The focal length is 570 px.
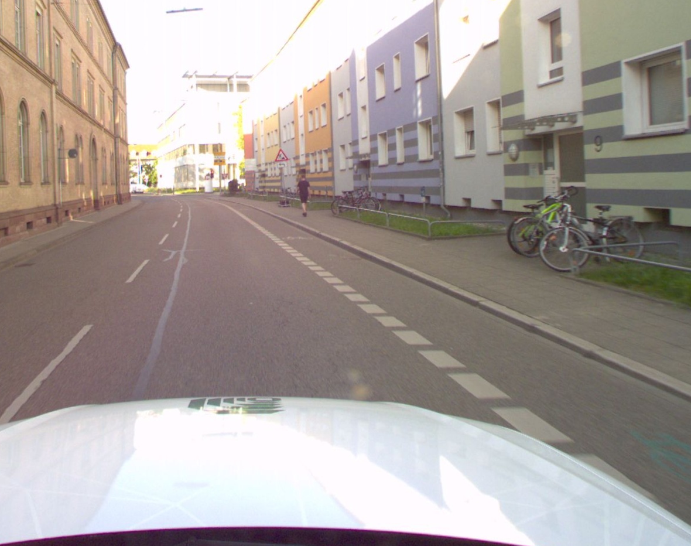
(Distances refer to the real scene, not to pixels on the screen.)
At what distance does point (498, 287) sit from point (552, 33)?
7.30m

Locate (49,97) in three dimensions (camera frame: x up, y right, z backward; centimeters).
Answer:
(677, -1178, -2013)

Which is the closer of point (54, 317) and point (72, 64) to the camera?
point (54, 317)

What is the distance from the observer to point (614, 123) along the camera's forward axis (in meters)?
11.2

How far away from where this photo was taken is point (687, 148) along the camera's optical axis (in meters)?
9.79

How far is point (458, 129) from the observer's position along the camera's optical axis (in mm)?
17393

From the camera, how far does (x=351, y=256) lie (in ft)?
41.3

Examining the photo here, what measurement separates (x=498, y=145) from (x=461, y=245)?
4.22m

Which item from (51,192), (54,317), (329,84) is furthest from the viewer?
(329,84)

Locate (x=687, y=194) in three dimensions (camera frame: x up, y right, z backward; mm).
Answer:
(1281, 5087, -9945)

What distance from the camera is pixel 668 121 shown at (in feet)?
34.5

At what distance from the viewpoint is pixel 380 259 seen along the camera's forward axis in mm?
11836

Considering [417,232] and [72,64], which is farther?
[72,64]

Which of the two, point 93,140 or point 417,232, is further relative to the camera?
point 93,140

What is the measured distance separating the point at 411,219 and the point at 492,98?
414 centimetres

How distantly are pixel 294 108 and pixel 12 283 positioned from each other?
3525 centimetres

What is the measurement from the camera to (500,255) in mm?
11435

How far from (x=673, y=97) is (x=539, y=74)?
331 centimetres

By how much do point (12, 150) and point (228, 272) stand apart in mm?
10276

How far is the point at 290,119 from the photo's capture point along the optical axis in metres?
43.7

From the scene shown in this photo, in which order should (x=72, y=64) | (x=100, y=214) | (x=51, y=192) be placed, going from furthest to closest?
(x=100, y=214)
(x=72, y=64)
(x=51, y=192)

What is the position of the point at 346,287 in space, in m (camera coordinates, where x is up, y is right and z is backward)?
(-0.19, -0.07, -8.82)

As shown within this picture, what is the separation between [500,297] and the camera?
314 inches
